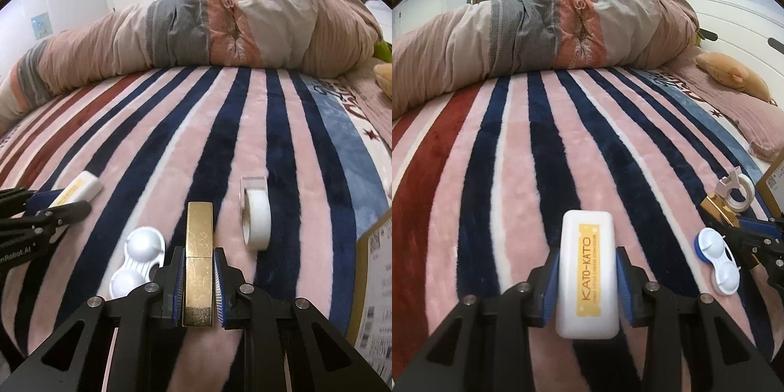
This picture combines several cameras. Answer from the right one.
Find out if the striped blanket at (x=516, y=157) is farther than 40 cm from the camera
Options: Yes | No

No

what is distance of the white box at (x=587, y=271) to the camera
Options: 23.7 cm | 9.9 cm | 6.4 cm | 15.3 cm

9.9 cm

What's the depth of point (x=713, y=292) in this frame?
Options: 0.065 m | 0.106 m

0.106 m

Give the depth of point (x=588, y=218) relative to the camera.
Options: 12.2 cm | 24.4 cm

12.2 cm

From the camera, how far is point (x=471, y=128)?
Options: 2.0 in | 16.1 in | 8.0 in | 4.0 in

8.0 in

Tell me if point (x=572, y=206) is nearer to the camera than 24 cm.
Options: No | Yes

Yes

